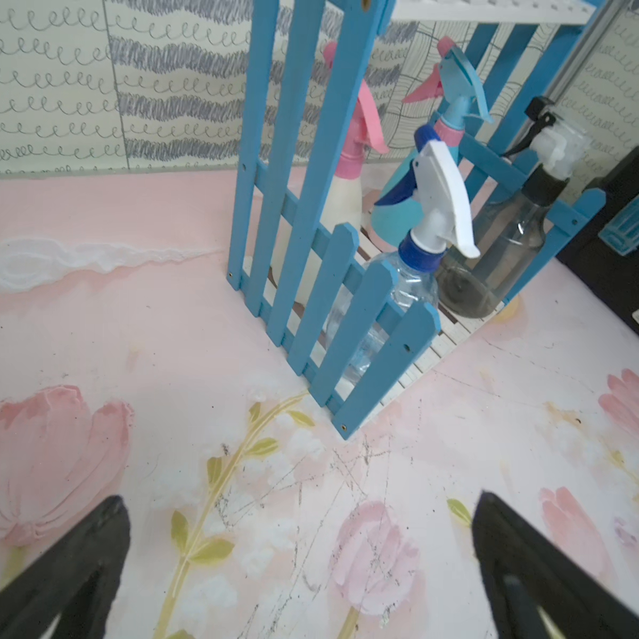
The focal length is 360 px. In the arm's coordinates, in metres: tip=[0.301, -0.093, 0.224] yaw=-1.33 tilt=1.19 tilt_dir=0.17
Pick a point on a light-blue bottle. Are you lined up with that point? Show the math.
Light-blue bottle: at (454, 83)
Where the gripper would land, going straight down: (248, 595)
Gap right in the image ≈ 0.154 m
Gap up in the image ≈ 0.367 m
Image right, in the arm's axes = (cos(yaw), sin(yaw)) = (cos(-1.33), sin(-1.33)) = (0.238, -0.971)
Image up, in the arm's axes = (-sin(yaw), cos(yaw)) = (0.971, 0.238)
Move = gap right * image right + gap up * image up = 0.154 * (0.238, -0.971) + 0.367 * (0.971, 0.238) = (0.393, -0.062) m
Target = tip + move = (0.301, -0.093) + (0.393, -0.062) = (0.694, -0.155) m
Length of the move = sqrt(0.393^2 + (-0.062)^2) = 0.398 m
Lined up (within 0.02 m)? 0.398 >= 0.02, so no
